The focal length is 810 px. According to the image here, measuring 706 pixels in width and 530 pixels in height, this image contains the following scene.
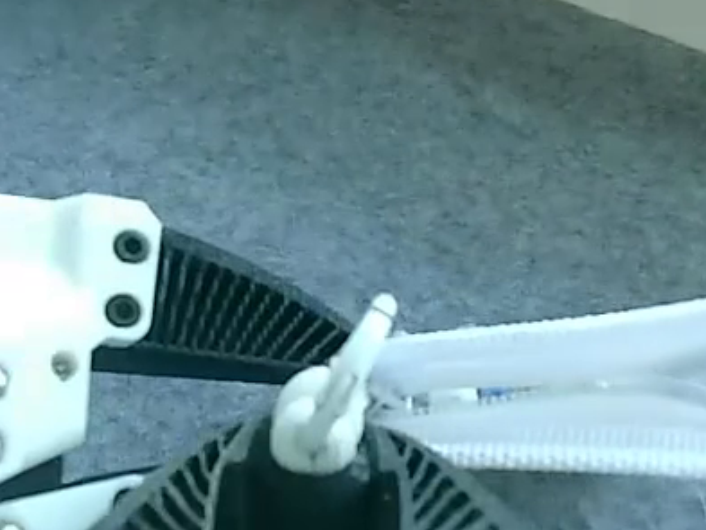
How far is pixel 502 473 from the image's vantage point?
11.92 inches

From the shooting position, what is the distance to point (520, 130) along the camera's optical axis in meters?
0.427

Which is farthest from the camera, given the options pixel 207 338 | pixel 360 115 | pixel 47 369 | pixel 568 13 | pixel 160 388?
pixel 568 13

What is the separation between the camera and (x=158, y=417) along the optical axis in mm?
308

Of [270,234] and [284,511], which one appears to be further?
[270,234]

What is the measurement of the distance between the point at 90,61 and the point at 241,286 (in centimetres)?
33.7

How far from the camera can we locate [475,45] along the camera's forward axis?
0.470 meters

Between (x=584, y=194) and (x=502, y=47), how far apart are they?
118mm

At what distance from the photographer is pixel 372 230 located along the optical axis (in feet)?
1.233

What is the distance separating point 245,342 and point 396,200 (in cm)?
25.2

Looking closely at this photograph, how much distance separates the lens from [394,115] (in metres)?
0.427

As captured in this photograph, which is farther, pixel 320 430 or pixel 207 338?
pixel 207 338

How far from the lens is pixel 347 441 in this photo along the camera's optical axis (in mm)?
115

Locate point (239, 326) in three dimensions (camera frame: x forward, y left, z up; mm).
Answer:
(143, 20, -11)

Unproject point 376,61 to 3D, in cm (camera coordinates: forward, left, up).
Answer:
(45.5, -1.3, 11.3)

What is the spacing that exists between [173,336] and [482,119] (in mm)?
323

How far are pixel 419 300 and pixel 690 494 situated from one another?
13.1 cm

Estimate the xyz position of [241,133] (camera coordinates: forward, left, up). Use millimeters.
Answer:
(411, 56, 66)

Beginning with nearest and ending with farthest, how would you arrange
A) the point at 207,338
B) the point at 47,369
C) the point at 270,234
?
the point at 47,369 < the point at 207,338 < the point at 270,234

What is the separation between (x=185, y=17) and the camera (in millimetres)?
467

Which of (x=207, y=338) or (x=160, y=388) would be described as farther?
(x=160, y=388)

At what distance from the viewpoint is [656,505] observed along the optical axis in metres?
0.299

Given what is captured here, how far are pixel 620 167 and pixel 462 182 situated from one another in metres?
0.084
